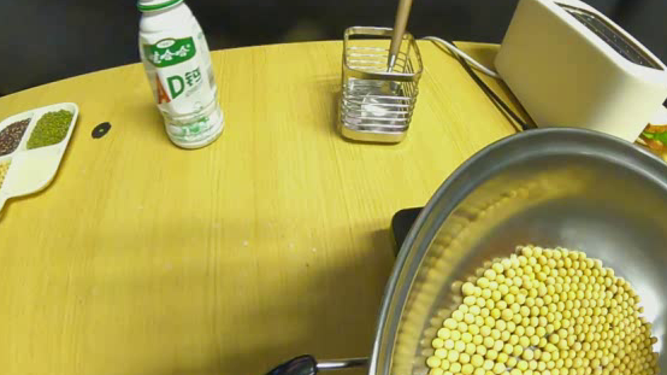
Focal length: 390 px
Input: Depth of the desk at (124,281) from the viewer in centimeters?
Output: 30.0
Input: What's the depth of the spot at pixel (580,265) in this frame in centimeters?
Output: 20.6
Input: Which is the more faraway one, the spot at pixel (51,77) or the spot at pixel (478,305)?
Output: spot at pixel (51,77)
Input: Depth ordering question: the spot at pixel (196,233) in front of the spot at pixel (211,332) relative to the camera? True or false?
Output: false
Input: Depth of the spot at pixel (76,71) from the viewer in centimeters?
Output: 53.7
Input: what depth is the spot at pixel (147,218) at
I need it in centimeters.
Output: 34.5
Input: Straight-line distance, the desk at (124,281) to the spot at pixel (478,305) in centimeters?
Output: 29.0
